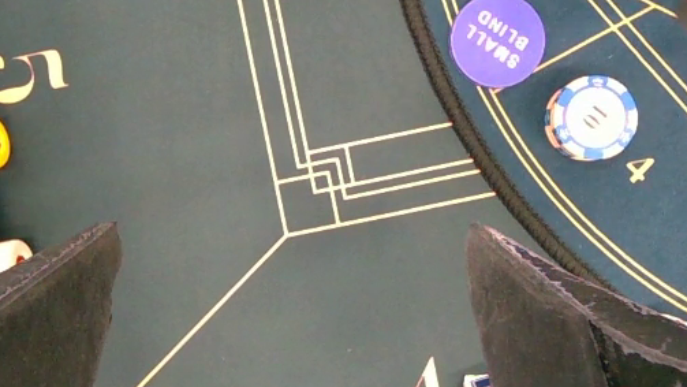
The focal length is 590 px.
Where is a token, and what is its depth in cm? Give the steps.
Position in the image: (593, 116)
Edges: (545, 118), (637, 118)
Apparent size = 637 - 545 = 92 px
Physical size ≈ 4.3 cm
Distance from the camera = focal length · physical size / apparent size = 590 · 4.3 / 92 = 27.6 cm
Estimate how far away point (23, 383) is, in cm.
9.8
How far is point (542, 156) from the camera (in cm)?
30.0
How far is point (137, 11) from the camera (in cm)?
30.5
